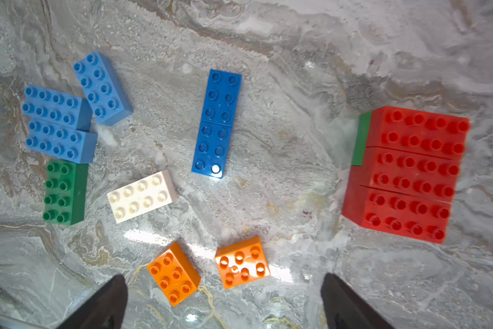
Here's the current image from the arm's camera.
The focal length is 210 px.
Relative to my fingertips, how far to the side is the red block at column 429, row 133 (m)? right 0.166
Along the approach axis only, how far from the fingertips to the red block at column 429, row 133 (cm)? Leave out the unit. 10.4
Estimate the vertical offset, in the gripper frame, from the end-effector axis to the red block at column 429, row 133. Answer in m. up 0.031
